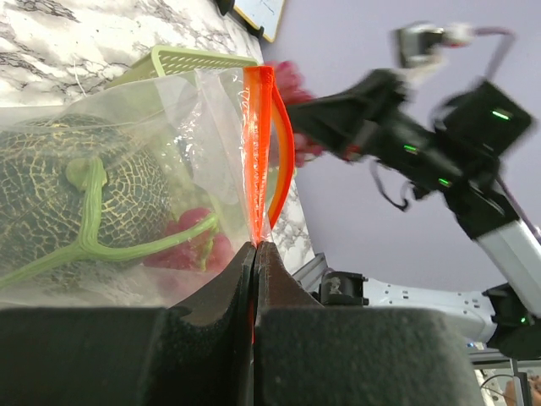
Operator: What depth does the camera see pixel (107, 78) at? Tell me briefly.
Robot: I'd estimate 35.9 centimeters.
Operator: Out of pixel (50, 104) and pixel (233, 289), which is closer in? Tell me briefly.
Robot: Looks like pixel (233, 289).
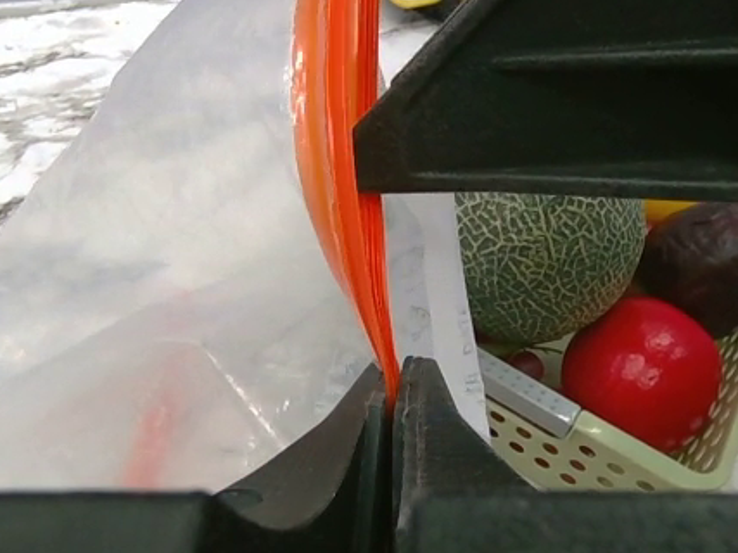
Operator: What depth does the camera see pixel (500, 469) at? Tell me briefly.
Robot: I'd estimate 8.4 centimeters.
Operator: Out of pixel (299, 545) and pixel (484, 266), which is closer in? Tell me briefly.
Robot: Looks like pixel (299, 545).
